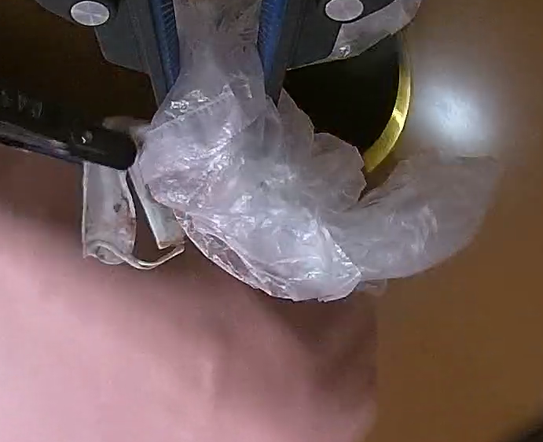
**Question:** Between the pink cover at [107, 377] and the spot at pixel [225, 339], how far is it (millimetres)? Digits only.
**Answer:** 191

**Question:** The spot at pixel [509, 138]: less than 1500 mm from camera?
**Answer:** yes

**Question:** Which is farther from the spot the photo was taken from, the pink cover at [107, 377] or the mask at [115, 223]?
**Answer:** pink cover

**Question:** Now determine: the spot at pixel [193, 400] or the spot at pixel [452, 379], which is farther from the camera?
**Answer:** spot at pixel [452, 379]

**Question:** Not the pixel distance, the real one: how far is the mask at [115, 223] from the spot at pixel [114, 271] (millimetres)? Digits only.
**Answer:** 245

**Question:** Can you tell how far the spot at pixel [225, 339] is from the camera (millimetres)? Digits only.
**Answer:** 450

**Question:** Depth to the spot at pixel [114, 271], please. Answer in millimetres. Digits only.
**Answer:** 445

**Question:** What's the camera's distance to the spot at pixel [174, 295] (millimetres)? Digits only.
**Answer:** 445

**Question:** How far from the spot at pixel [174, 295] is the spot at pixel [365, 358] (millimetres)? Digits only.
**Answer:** 231

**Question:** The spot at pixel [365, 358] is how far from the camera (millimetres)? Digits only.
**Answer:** 526

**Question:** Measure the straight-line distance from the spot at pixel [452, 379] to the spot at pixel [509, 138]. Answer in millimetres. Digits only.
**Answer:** 496

